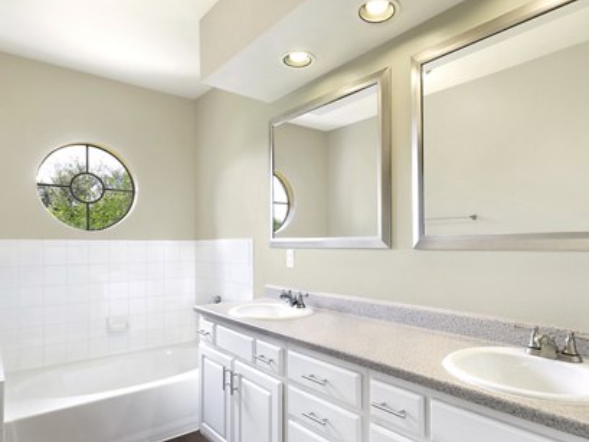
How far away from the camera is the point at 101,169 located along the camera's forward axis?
3.36 m

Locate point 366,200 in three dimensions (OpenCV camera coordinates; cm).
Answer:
(38, -10, 203)

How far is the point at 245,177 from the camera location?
3.07m

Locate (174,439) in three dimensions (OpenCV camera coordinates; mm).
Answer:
(-790, 1455, 2529)

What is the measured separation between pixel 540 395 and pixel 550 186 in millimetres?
774

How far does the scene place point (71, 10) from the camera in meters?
2.39

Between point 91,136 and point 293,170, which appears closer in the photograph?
point 293,170

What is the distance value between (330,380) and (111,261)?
2.49m

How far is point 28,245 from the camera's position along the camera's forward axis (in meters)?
2.95

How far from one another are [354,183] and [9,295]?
8.50 feet

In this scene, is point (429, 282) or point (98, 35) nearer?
point (429, 282)

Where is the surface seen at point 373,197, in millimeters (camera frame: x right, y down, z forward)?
(405, -113, 1989)

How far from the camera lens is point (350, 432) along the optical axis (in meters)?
1.36

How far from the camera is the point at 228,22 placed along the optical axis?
2.17 m

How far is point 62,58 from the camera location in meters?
3.01

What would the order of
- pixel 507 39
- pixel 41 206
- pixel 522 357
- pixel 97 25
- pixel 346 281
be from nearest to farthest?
1. pixel 522 357
2. pixel 507 39
3. pixel 346 281
4. pixel 97 25
5. pixel 41 206

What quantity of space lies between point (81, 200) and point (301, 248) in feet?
6.51

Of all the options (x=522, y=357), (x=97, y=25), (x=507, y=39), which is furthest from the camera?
(x=97, y=25)

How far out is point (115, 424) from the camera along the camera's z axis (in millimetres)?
2361

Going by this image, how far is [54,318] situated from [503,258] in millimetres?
3118

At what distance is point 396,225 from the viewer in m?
1.88

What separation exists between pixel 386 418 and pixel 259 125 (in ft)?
7.30
